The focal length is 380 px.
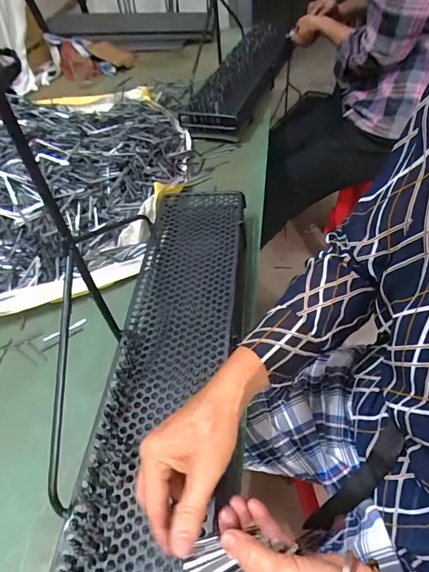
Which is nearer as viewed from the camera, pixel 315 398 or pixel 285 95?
pixel 315 398

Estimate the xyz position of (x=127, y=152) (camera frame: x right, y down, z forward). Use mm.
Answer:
(-188, -288, 834)

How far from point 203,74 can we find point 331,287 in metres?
1.02

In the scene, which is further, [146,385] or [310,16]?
[310,16]

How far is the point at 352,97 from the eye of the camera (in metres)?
1.03

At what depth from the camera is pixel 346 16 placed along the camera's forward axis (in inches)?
48.45

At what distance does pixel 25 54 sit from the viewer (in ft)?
4.10

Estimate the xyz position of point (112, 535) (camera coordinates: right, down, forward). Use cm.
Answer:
(-9.4, 23.1, 34.4)

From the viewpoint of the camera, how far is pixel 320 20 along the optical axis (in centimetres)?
113.3

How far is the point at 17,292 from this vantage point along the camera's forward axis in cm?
62.4

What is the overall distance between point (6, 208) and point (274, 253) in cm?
99.9

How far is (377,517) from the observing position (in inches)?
15.43

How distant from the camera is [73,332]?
1.919ft

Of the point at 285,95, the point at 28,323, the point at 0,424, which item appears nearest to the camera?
the point at 0,424

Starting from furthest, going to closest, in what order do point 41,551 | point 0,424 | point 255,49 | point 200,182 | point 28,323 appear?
point 255,49 > point 200,182 > point 28,323 > point 0,424 > point 41,551

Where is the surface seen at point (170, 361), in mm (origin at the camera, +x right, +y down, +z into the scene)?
(-54, 93, 464)

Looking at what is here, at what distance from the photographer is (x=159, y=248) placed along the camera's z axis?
606 millimetres

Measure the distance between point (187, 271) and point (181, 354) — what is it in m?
0.14

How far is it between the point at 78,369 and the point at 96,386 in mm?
44

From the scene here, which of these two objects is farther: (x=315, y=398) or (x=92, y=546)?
(x=315, y=398)

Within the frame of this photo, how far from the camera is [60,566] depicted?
1.084 feet

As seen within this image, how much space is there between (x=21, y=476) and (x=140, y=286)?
0.28 m

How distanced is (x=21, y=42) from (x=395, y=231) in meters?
1.40
